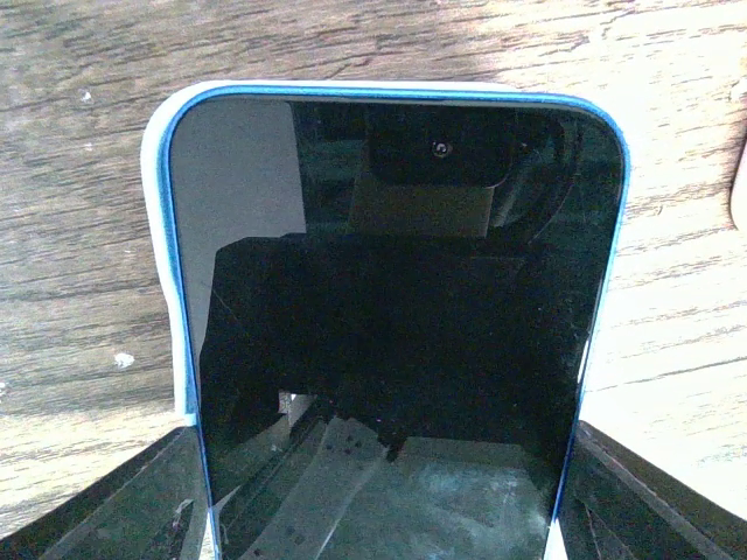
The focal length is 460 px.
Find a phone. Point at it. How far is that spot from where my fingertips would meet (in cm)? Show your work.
Where the fingertips would meet: at (381, 450), depth ≈ 9.5 cm
Phone: at (385, 253), depth ≈ 7.7 cm
Forward = object depth − fingertip depth = 7.7 − 9.5 = -1.8 cm
Right of the fingertips ≈ 0.1 cm
Down from the fingertips ≈ -4.0 cm
Straight-line distance = √(forward² + right² + down²) = √((-1.8)² + 0.1² + (-4.0)²) = 4.4 cm
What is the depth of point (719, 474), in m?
0.158
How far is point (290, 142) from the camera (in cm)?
7.1
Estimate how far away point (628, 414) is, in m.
0.137
